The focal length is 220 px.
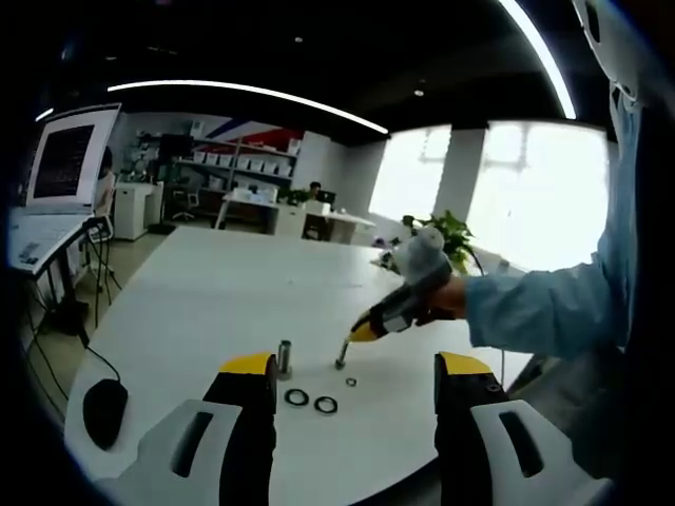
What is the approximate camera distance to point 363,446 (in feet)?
0.692

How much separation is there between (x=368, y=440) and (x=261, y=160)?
5.783m

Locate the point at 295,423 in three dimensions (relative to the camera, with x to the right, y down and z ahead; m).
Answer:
(-0.075, 0.219, 0.227)

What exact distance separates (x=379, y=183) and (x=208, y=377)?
4.754 metres

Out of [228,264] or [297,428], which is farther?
[228,264]

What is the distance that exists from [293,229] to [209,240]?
2360mm

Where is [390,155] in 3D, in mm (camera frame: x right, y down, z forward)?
(821, -2176, 4387)

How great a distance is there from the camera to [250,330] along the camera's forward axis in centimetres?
39.0

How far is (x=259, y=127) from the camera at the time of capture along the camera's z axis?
183.97 inches

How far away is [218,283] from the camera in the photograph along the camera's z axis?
52.1cm

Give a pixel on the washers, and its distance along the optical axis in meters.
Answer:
(296, 397), 0.272 meters

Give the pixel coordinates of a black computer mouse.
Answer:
[103,411]

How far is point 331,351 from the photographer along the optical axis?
40.3cm

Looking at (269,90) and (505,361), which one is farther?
(269,90)

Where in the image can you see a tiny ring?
(350, 381)

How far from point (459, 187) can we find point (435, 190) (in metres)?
0.548

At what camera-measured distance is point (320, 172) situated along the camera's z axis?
562.3 cm

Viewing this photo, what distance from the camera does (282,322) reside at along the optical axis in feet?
1.482

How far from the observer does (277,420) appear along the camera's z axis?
22.2cm

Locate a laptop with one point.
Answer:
(64, 159)

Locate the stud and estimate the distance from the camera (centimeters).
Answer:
(284,356), 29.5 centimeters

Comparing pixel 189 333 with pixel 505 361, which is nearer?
pixel 189 333
